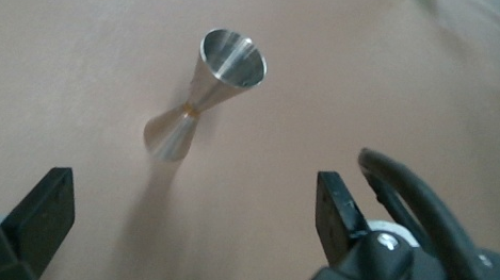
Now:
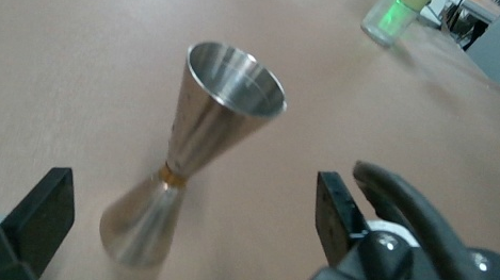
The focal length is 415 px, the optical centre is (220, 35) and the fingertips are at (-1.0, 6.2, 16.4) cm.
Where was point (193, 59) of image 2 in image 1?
[206, 41]
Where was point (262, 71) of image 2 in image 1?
[255, 50]
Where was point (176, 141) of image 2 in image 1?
[193, 91]
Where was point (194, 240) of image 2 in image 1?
[206, 147]
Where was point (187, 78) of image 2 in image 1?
[199, 57]
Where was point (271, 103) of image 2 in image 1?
[256, 76]
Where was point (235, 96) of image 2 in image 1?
[232, 68]
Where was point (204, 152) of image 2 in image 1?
[210, 100]
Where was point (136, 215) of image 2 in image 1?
[167, 130]
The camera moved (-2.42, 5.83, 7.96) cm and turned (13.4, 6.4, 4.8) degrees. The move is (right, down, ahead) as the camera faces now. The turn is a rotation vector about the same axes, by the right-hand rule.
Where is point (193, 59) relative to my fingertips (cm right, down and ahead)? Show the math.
In image 1: (206, 41)
Lens distortion: small
Without the rotation = (206, 41) rotated by (-13.4, -6.4, -4.8) degrees = (163, 144)
Shift in y = 144 - 59 = 85 px
Pixels from centre = 144 - 35 = 109 px
Depth = (focal length * move down - pixels from centre * move ahead) / shift = (415 * 5.83 - 109 * 7.96) / 85 = (2419.45 - 867.64) / 85 = 1551.81 / 85 = 18.3 cm
Right of the camera = (x - centre x) * depth / focal length = (193 - 220) * 18.3 / 415 = -1.2 cm
Down from the camera = (y - centre y) * depth / focal length = (59 - 35) * 18.3 / 415 = 1.1 cm
Offset = (right, down, depth) - fingertips = (-1.2, 1.1, 18.3) - (-1.0, 6.2, 16.4) = (-0.2, -5.1, 1.9) cm
Between the fingers? no
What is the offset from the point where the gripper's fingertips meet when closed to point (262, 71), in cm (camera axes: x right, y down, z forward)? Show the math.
In image 1: (255, 50)
Lens distortion: small
Without the rotation = (255, 50) rotated by (-13.4, -6.4, -4.8) degrees = (214, 148)
Shift in y = 148 - 71 = 77 px
Pixels from centre = 148 - 35 = 113 px
Depth = (focal length * move down - pixels from centre * move ahead) / shift = (415 * 5.83 - 113 * 7.96) / 77 = (2419.45 - 899.48) / 77 = 1519.97 / 77 = 19.7 cm
Right of the camera = (x - centre x) * depth / focal length = (262 - 220) * 19.7 / 415 = 2.0 cm
Down from the camera = (y - centre y) * depth / focal length = (71 - 35) * 19.7 / 415 = 1.7 cm
Offset = (right, down, depth) - fingertips = (2.0, 1.7, 19.7) - (-1.0, 6.2, 16.4) = (3.0, -4.5, 3.3) cm
Between the fingers? no
